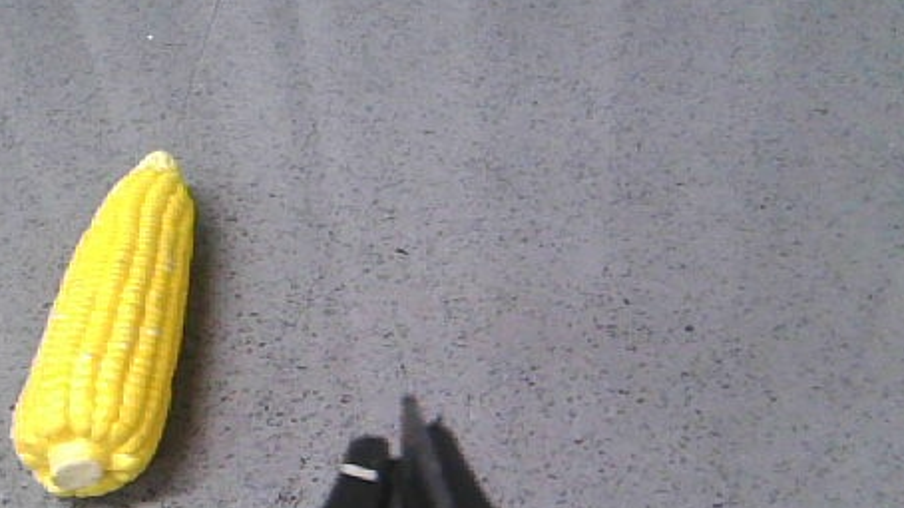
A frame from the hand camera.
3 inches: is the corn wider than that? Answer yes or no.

no

